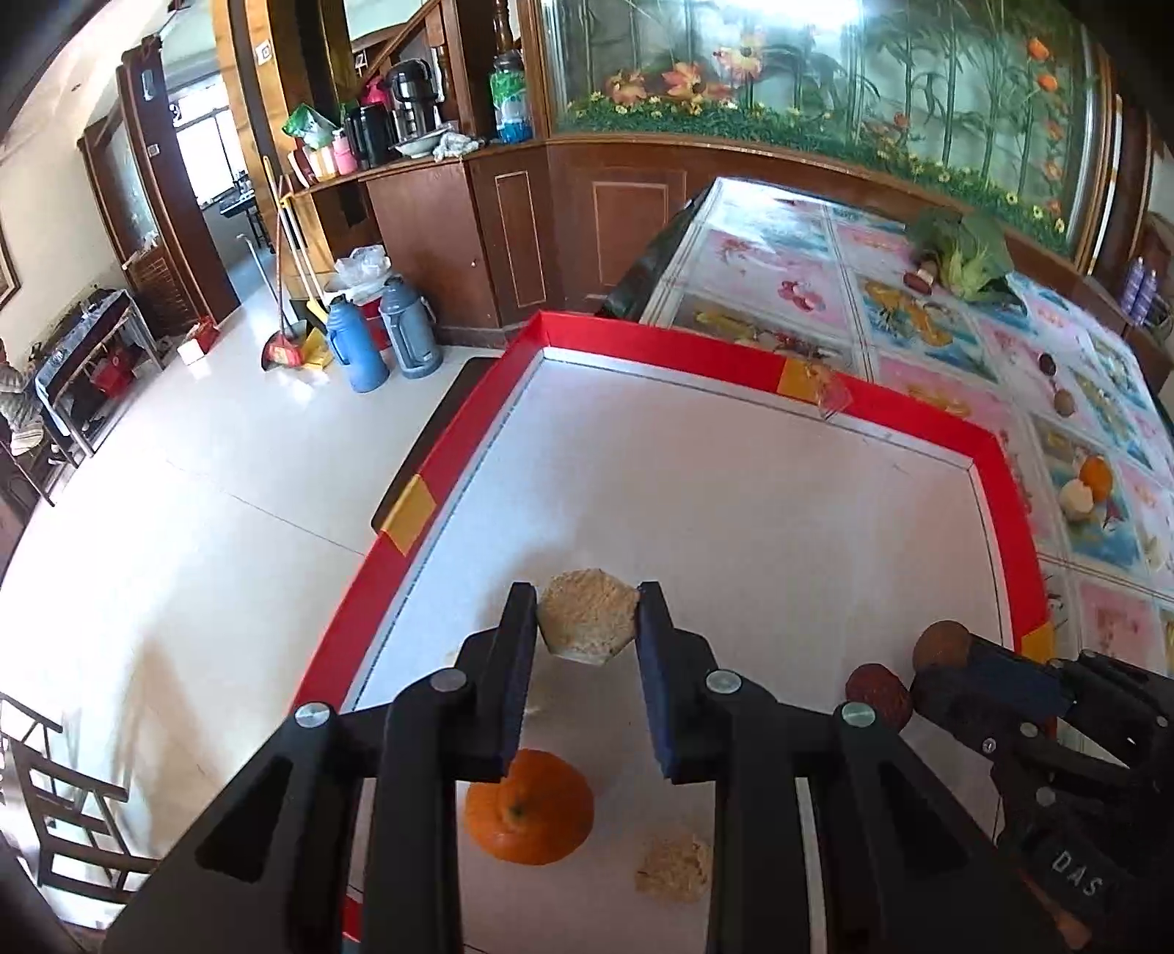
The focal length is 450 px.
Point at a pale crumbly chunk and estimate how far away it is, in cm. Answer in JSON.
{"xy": [588, 615], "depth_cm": 10.9}
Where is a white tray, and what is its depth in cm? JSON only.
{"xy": [734, 470], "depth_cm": 18.1}
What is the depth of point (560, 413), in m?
0.202
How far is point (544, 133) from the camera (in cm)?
101.7
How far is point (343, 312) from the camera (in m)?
1.242
